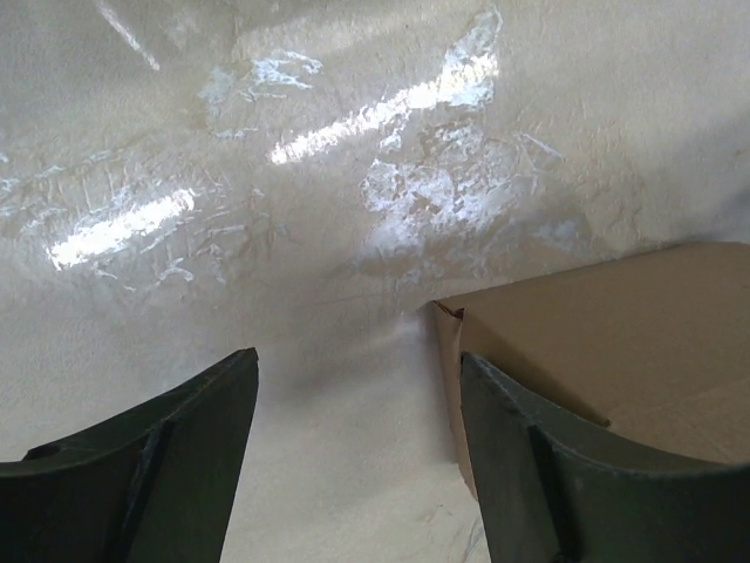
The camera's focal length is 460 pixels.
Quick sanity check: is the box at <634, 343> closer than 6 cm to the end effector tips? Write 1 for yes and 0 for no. 0
